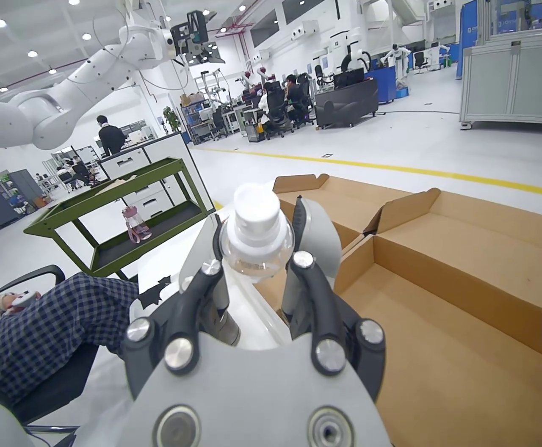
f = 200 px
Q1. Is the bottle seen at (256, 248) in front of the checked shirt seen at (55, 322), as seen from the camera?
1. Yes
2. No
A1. 1

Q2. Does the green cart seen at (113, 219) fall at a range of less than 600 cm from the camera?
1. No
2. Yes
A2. 2

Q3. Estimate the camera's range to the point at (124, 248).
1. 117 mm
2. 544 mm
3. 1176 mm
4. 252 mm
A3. 3

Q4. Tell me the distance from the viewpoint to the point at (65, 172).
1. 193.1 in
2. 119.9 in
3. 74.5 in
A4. 1

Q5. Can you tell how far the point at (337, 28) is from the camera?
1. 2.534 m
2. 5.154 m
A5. 2

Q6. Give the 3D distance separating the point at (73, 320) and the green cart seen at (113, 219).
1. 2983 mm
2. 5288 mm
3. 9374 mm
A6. 1

